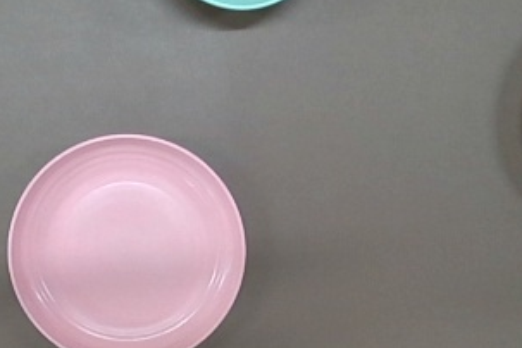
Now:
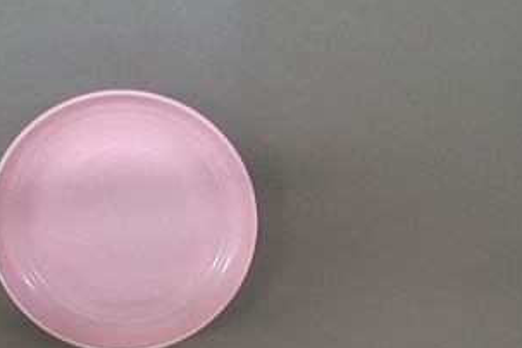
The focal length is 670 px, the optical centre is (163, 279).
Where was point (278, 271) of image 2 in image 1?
[265, 295]
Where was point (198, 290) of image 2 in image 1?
[194, 311]
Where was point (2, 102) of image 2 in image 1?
[24, 145]
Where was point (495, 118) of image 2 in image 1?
[452, 160]
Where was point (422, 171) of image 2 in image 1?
[391, 206]
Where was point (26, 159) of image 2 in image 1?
[44, 194]
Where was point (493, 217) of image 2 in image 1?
[456, 248]
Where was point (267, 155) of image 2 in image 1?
[254, 192]
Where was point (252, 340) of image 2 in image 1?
out of view
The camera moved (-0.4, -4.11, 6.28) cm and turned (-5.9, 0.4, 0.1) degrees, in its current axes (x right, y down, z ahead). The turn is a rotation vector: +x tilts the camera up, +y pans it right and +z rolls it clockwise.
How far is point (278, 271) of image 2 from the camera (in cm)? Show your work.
In image 1: (265, 295)
Lens distortion: small
Corrected for the turn = (265, 295) rotated by (5.9, -0.4, -0.1) degrees = (260, 226)
Shift in y = 226 − 271 = -45 px
Pixels from centre = 226 − 279 = -53 px
Depth = (focal length × move down − pixels from centre × move ahead) / shift = (670 × (-4.11) − (-53) × 6.28) / (-45) = (-2753.7 − (-332.84)) / (-45) = -2420.86 / (-45) = 53.8 cm
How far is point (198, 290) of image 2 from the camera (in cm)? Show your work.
In image 1: (194, 311)
Lens distortion: small
Corrected for the turn = (194, 311) rotated by (5.9, -0.4, -0.1) degrees = (189, 242)
Shift in y = 242 − 290 = -48 px
Pixels from centre = 242 − 279 = -37 px
Depth = (focal length × move down − pixels from centre × move ahead) / shift = (670 × (-4.11) − (-37) × 6.28) / (-48) = (-2753.7 − (-232.36)) / (-48) = -2521.34 / (-48) = 52.5 cm
